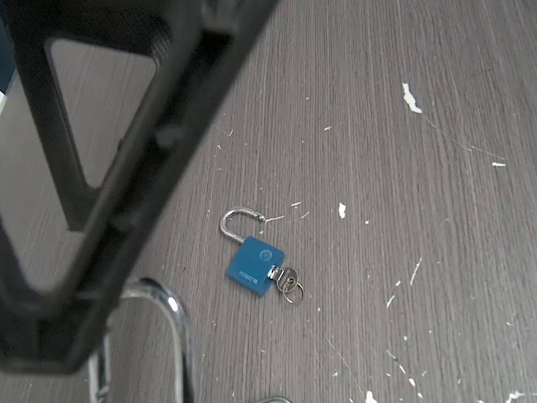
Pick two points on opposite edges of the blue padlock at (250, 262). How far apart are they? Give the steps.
True span ≈ 4.5 cm
Edge pixels: (228, 275), (277, 248)
Apparent span = √((277 − 228)² + (275 − 248)²) = 56 px
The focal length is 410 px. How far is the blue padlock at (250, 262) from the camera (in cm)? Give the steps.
Distance = focal length × true span ÷ apparent span = 410 × 4.5 ÷ 56 = 32.9 cm
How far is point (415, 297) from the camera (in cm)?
28.8
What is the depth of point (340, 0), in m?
0.439
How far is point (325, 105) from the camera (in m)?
0.388
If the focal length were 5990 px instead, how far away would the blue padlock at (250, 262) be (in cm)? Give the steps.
Distance = focal length × true span ÷ apparent span = 5990 × 4.5 ÷ 56 = 481.3 cm
